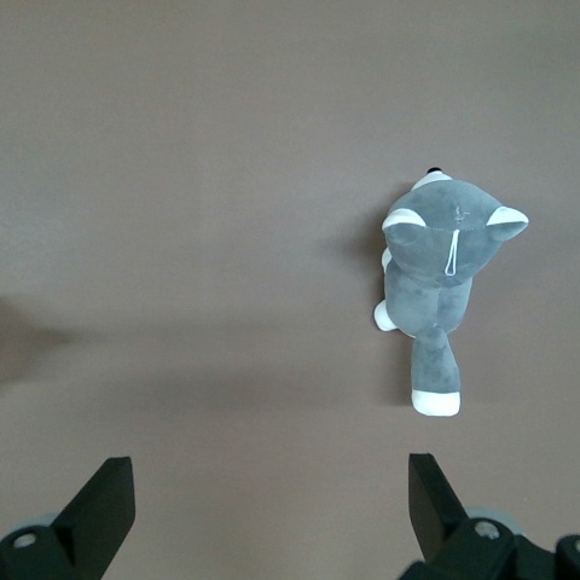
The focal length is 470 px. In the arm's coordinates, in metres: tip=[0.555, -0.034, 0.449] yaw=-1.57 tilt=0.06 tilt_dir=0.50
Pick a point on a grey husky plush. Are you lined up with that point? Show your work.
Grey husky plush: at (446, 228)
Going straight down, the gripper lands at: (301, 316)
Offset right in the picture ≈ 0.144 m
Offset up in the picture ≈ 0.101 m
Picture right, in the arm's axes = (cos(yaw), sin(yaw)) = (cos(-1.57), sin(-1.57)) = (0.001, -1.000)
Picture up, in the arm's axes = (-sin(yaw), cos(yaw)) = (1.000, 0.001)
Move = offset right × picture right + offset up × picture up = 0.144 × (0.001, -1.000) + 0.101 × (1.000, 0.001) = (0.101, -0.144) m
New position = tip + move = (0.555, -0.034) + (0.101, -0.144) = (0.656, -0.178) m
Length of the move = √(0.101² + (-0.144)²) = 0.176 m
Lined up (within 0.02 m)? 0.176 ≥ 0.02, so no
